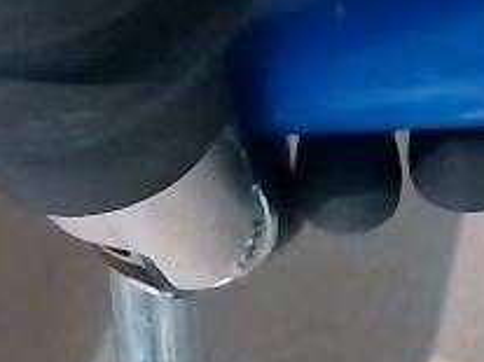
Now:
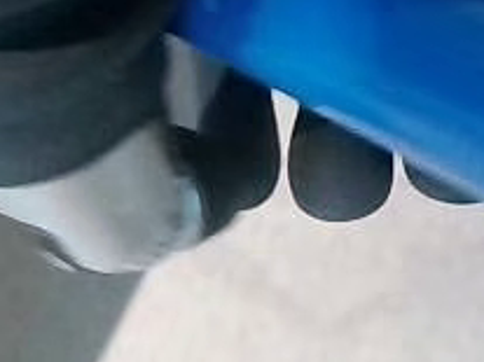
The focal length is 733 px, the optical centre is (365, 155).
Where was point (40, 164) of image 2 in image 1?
on the gripper
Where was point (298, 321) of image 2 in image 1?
out of view
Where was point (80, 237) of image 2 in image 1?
on the gripper
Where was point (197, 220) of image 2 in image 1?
on the gripper
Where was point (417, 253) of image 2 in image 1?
out of view
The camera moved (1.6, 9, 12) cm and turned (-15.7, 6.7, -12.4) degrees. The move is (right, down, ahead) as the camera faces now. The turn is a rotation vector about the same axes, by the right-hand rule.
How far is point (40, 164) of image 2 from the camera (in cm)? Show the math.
Match in image 1: it moves with the camera, so can't triangulate
Depth ≈ 8.1 cm
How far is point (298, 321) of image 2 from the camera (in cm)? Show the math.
Match in image 1: out of view, so can't triangulate
Depth ≈ 39.5 cm
